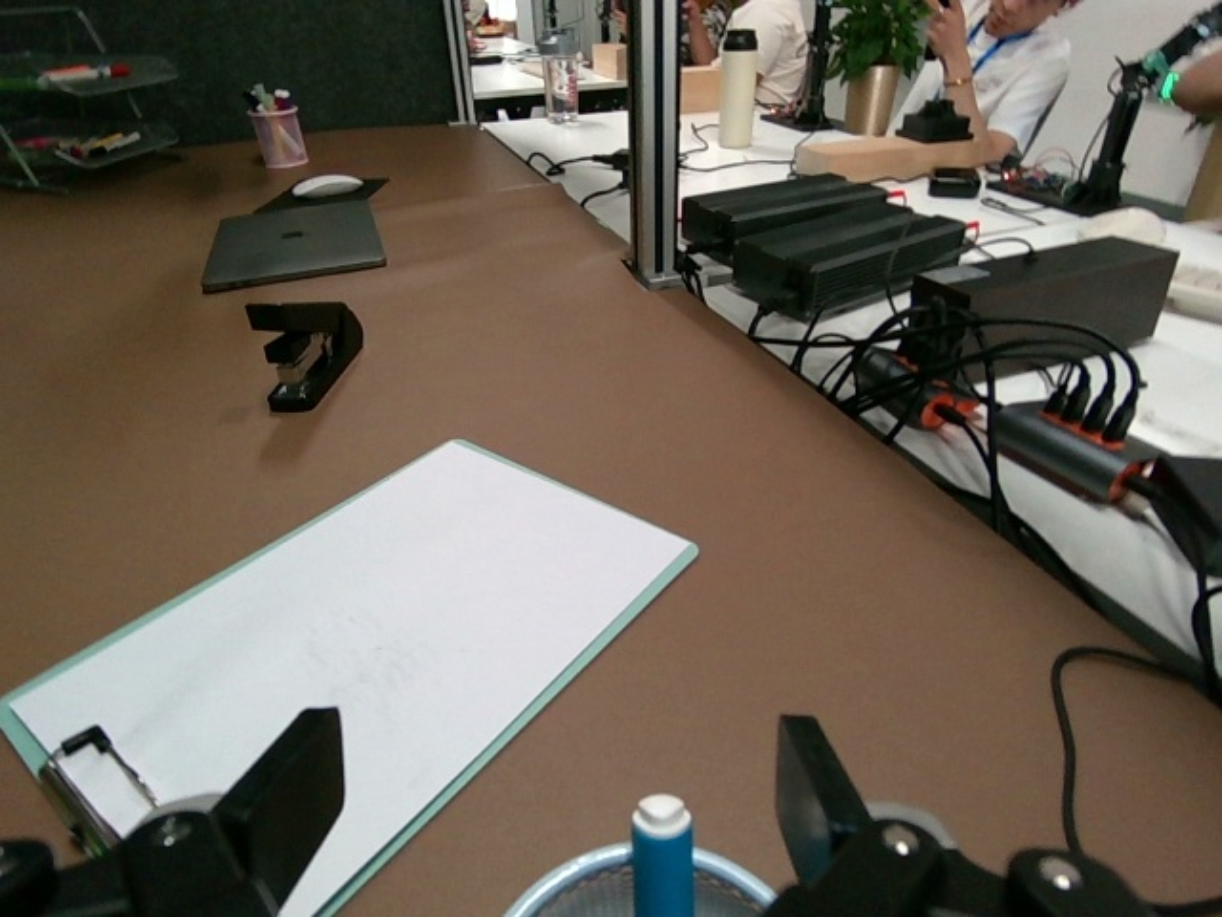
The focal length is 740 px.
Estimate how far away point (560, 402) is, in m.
0.61
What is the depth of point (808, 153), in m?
1.20
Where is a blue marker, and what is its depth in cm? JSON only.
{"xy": [663, 864], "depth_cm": 19.2}
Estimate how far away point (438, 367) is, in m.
0.67
